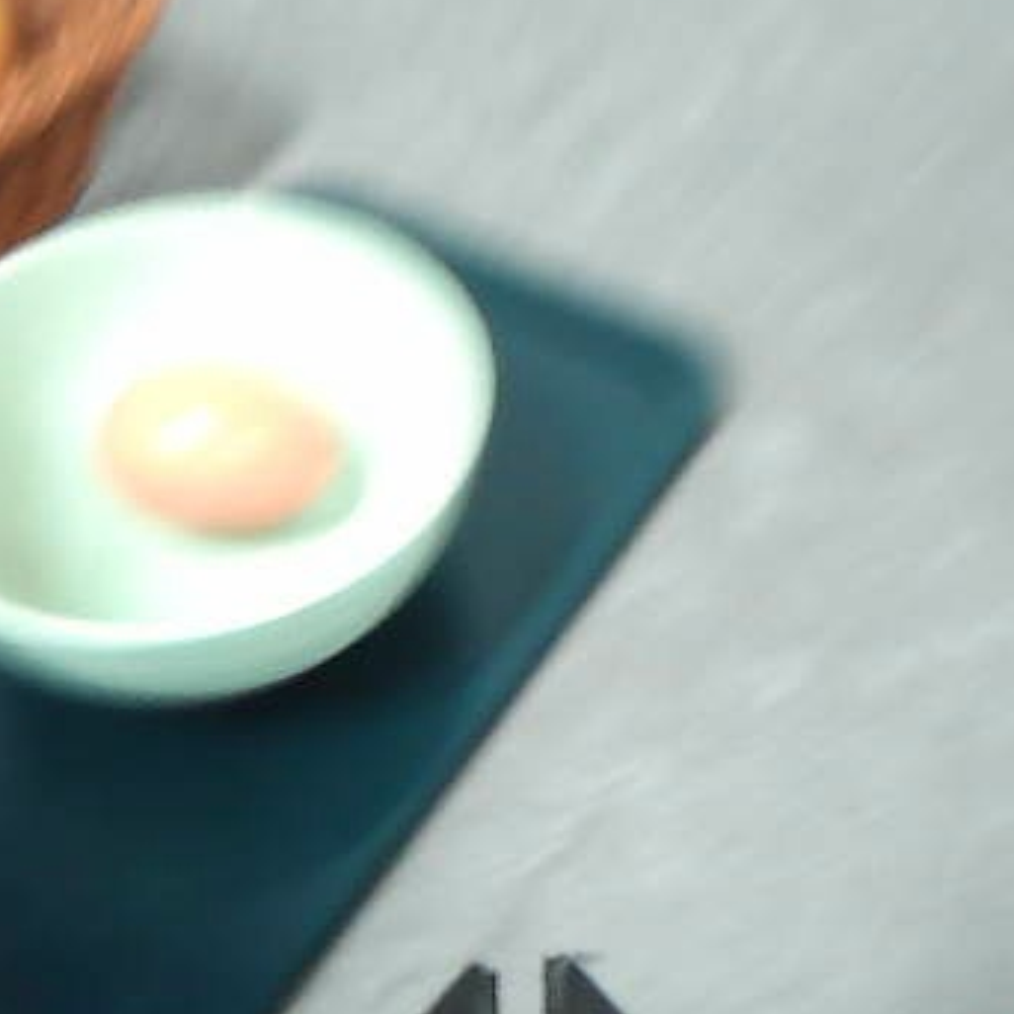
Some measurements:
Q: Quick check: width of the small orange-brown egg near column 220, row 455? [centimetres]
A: It measures about 4.0 cm.
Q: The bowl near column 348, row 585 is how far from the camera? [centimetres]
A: About 27.5 cm.
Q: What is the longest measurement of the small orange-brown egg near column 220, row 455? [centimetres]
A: It comes to about 6.0 cm.
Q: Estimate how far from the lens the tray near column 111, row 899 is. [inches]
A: About 11.6 in from the camera.
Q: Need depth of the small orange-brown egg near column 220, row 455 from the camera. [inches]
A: Roughly 12.5 in.
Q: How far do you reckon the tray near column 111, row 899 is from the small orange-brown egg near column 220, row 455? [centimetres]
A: It comes to 10.6 cm.
